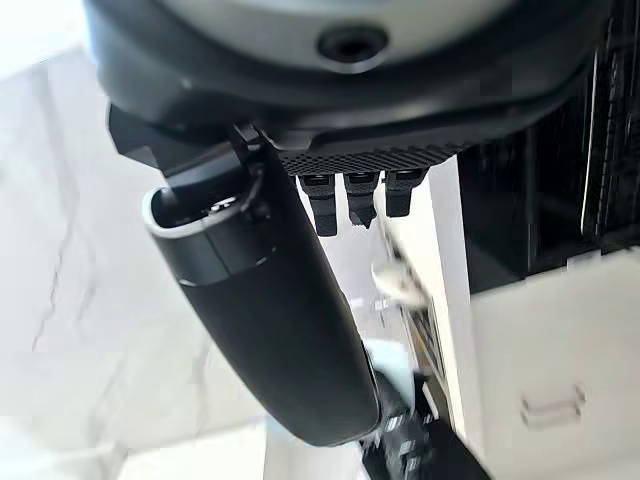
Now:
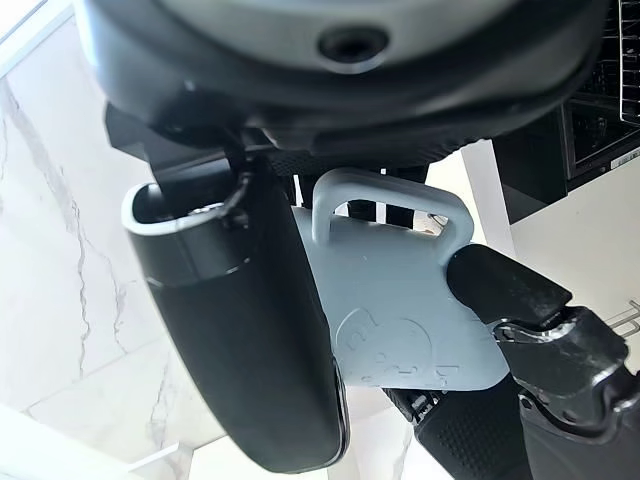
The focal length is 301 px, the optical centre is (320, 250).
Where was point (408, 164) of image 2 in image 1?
on the gripper
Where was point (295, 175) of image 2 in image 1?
on the gripper
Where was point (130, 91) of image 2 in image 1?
on the gripper
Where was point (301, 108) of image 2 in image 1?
on the gripper
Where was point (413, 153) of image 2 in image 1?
on the gripper
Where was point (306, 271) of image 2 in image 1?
on the gripper
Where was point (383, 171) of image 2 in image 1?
on the gripper
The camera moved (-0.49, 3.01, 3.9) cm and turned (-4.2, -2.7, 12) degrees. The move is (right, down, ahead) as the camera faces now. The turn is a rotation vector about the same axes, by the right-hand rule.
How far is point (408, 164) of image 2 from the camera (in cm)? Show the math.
Match in image 1: it moves with the camera, so can't triangulate
Estimated depth ≈ 8.4 cm
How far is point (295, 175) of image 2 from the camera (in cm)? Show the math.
Match in image 1: it moves with the camera, so can't triangulate
Estimated depth ≈ 11.1 cm
